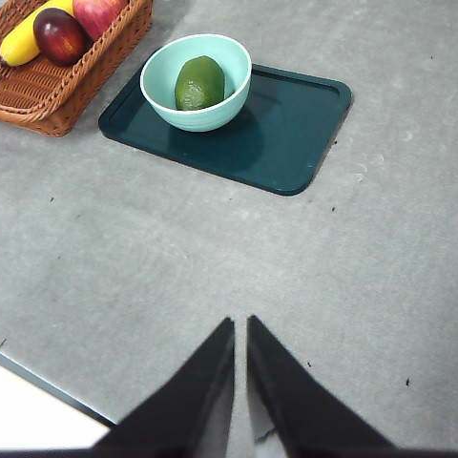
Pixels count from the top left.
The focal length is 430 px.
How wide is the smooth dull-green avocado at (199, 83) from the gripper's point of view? It measures about 51 mm.
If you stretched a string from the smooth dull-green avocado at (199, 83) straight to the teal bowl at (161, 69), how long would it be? It's about 53 mm.
